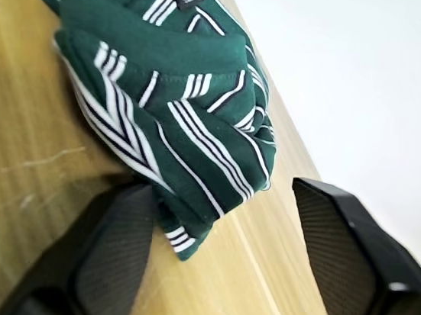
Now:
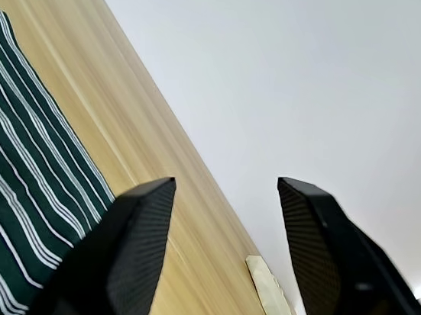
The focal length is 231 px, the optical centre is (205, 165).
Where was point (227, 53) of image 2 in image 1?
[380, 54]
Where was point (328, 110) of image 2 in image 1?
out of view
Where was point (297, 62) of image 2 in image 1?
out of view
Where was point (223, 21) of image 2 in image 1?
[380, 22]
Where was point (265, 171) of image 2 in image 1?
[409, 185]
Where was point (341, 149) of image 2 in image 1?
out of view
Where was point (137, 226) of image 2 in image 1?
on the gripper
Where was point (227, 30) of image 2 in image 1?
[384, 30]
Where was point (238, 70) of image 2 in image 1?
[391, 72]
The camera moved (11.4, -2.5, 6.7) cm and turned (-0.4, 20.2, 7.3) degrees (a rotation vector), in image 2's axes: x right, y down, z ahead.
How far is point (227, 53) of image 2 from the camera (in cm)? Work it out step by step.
In image 1: (380, 54)
Lens distortion: small
Corrected for the turn = (380, 54) rotated by (0.4, -20.2, -7.3) degrees = (264, 57)
Parallax in x = 264 - 227 = 37 px
Pixels from centre = 264 - 205 = 59 px
Depth = (focal length · move right - pixels from centre · move ahead) / parallax = (231 · 11.4 - 59 · 6.7) / 37 = (2633.4 - 395.3) / 37 = 2238.1 / 37 = 60.5 cm
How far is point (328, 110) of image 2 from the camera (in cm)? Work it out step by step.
In image 1: out of view, so can't triangulate
Depth ≈ 60.7 cm
